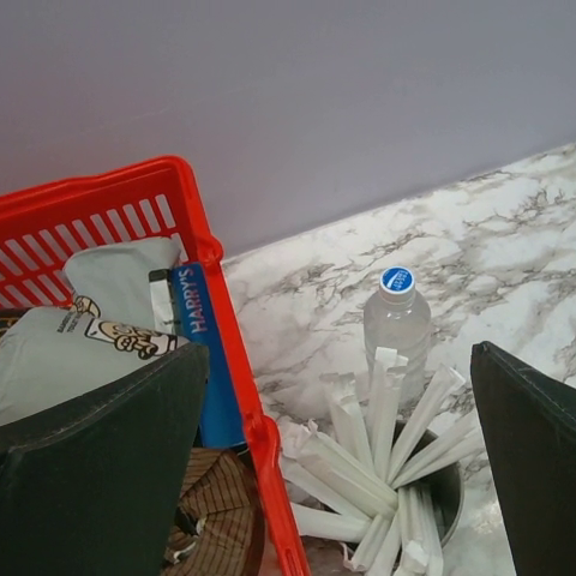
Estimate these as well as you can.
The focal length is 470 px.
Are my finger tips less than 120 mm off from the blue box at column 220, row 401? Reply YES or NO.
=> NO
